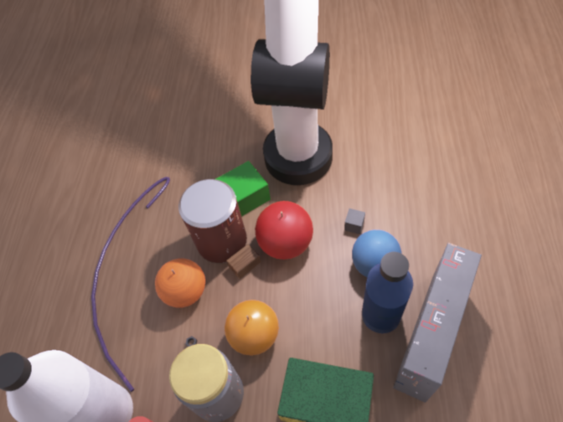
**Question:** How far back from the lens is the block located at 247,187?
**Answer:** 716 mm.

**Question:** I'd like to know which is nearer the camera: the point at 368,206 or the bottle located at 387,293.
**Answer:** The bottle located at 387,293.

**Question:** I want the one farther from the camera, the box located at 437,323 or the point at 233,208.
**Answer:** The point at 233,208.

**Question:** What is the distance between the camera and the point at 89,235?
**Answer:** 745 mm.

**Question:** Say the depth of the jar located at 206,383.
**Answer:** 503 mm.

